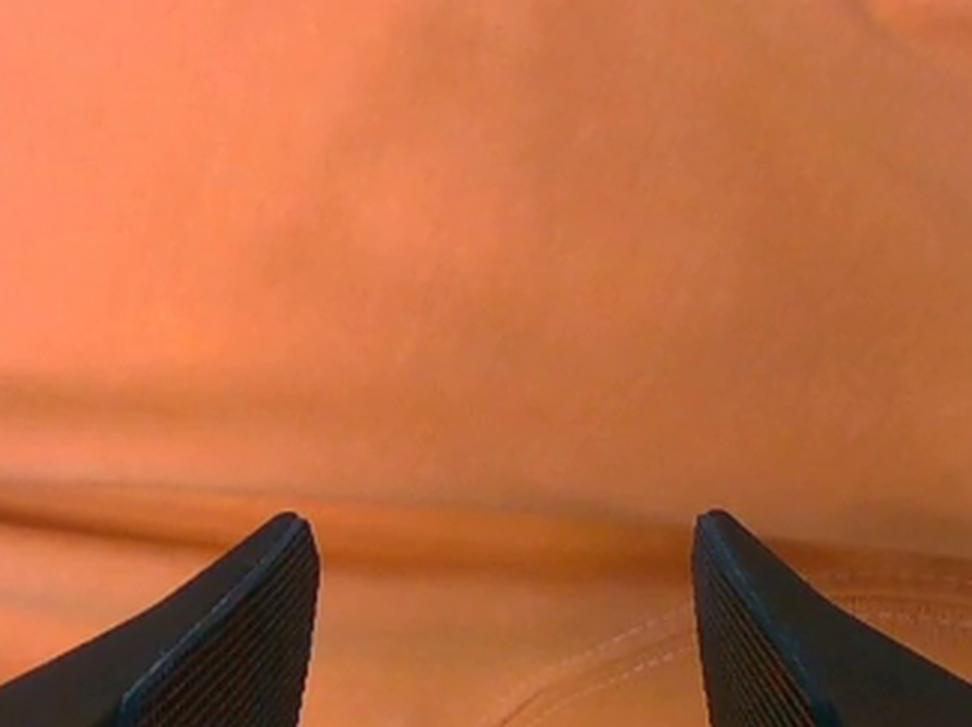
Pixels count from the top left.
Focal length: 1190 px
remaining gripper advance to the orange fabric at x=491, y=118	81 millimetres.
